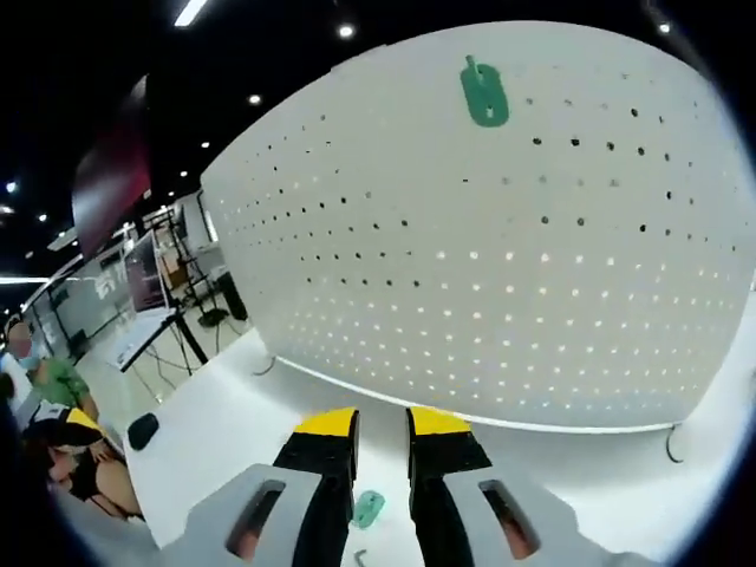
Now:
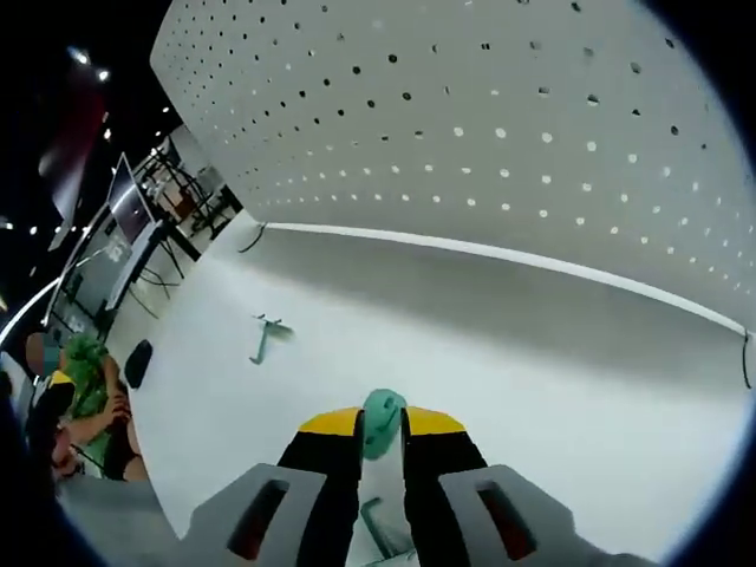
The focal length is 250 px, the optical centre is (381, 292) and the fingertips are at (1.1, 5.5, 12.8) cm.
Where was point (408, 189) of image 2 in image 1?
[409, 362]
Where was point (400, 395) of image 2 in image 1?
[383, 496]
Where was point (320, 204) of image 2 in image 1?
[328, 356]
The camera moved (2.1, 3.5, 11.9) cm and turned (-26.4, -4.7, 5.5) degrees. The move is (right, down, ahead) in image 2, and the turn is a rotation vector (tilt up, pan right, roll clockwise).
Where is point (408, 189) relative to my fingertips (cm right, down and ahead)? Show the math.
In image 1: (409, 362)
Lens distortion: too large to triangulate
Depth by eye ≈ 17.4 cm
Right of the camera ≈ 2.0 cm
Down from the camera ≈ -7.6 cm
From the fingertips = (right, down, depth) − fingertips = (2.0, -7.6, 17.4) − (1.1, 5.5, 12.8) = (0.9, -13.1, 4.6) cm
If I closed now, would that point be between the fingertips? no
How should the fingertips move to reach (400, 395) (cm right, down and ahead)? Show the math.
In image 1: (383, 496)
Lens distortion: too large to triangulate
Depth by eye ≈ 14.5 cm
Right of the camera ≈ 1.2 cm
Down from the camera ≈ 6.4 cm
From the fingertips = (right, down, depth) − fingertips = (1.2, 6.4, 14.5) − (1.1, 5.5, 12.8) = (0.1, 0.9, 1.7) cm
If I closed now, would that point be between the fingertips? no
